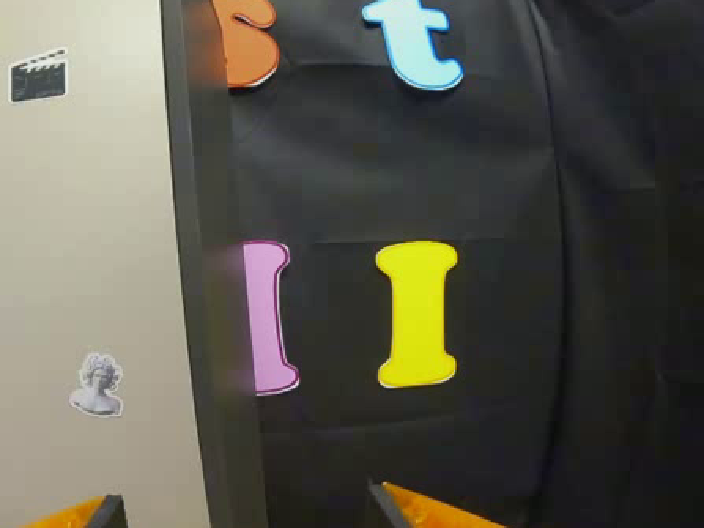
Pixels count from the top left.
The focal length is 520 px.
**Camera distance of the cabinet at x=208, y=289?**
Around 35 cm.

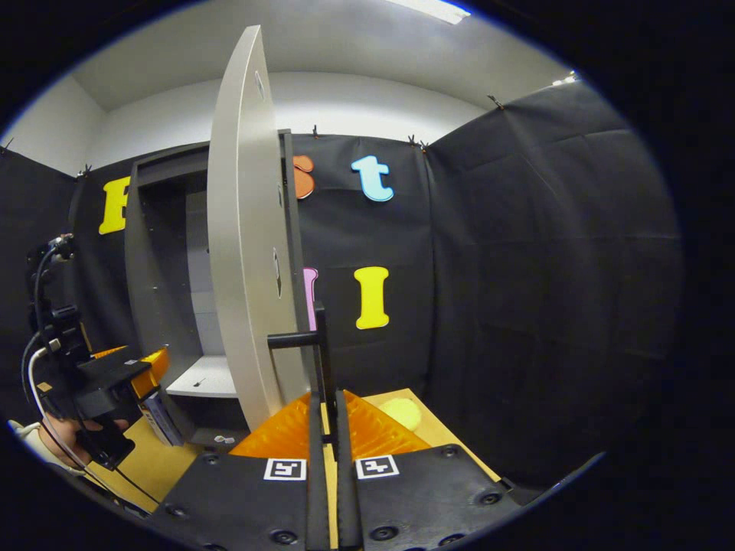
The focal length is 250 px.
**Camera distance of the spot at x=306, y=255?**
Around 92 cm.

